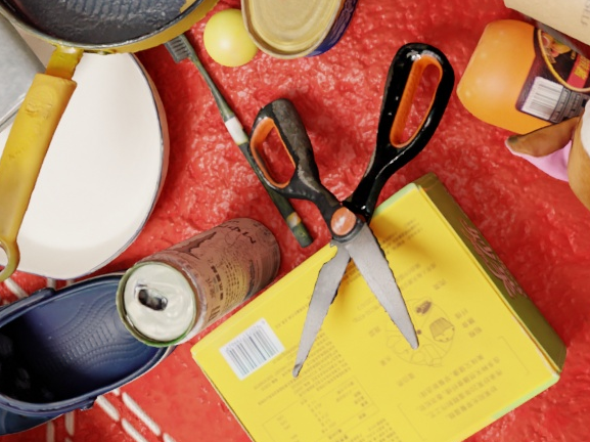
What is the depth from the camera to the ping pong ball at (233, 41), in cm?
65.9
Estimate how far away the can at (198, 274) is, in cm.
63.5
